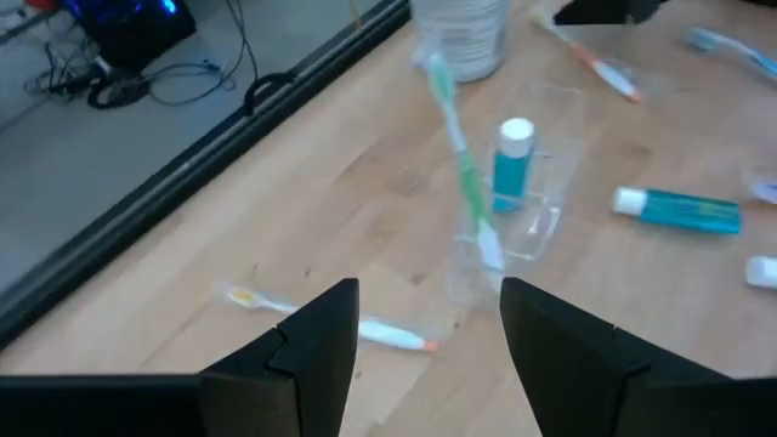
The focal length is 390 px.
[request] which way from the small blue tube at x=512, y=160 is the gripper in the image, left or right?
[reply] Left
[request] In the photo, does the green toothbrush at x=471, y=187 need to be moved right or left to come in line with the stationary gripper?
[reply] Left
